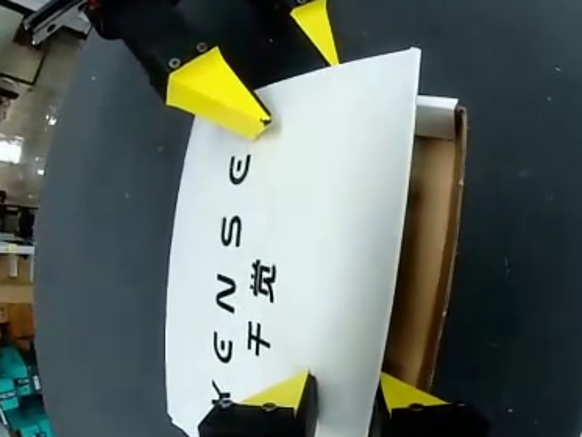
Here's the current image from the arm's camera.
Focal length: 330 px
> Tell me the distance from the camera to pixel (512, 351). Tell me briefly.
Roughly 12.3 centimeters from the viewpoint.
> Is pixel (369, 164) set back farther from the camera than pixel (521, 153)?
no
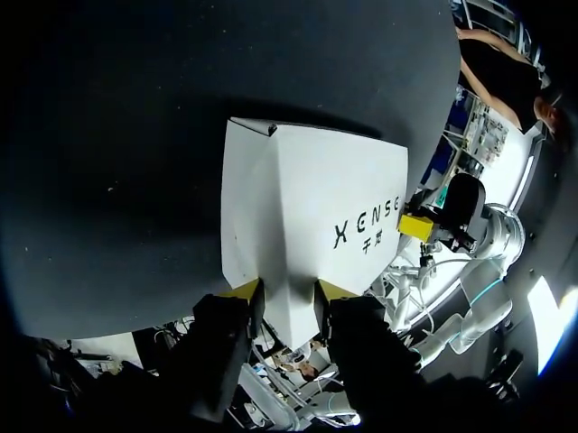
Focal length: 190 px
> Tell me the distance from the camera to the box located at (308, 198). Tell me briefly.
Roughly 9.3 centimeters from the viewpoint.
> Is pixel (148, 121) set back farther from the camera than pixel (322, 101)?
no
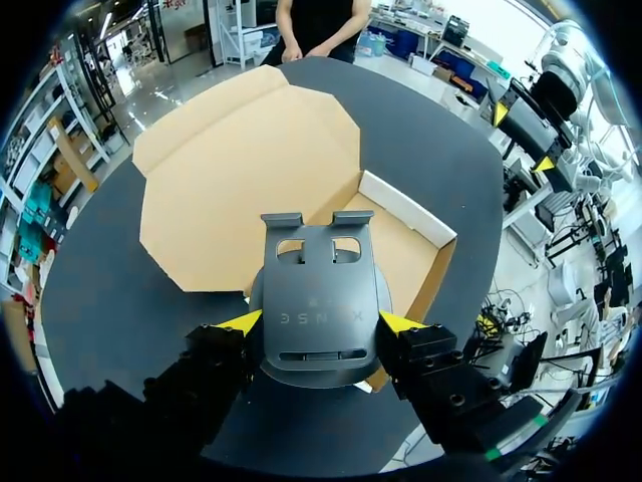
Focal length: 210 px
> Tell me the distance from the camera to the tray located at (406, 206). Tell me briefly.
Roughly 23.8 centimeters from the viewpoint.
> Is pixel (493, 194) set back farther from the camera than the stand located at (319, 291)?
yes
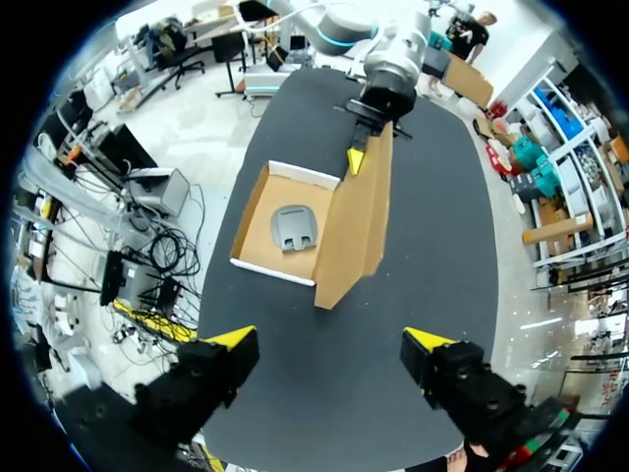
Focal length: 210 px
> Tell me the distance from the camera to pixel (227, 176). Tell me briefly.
Roughly 116.8 centimeters from the viewpoint.
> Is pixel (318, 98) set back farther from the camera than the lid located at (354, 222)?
yes
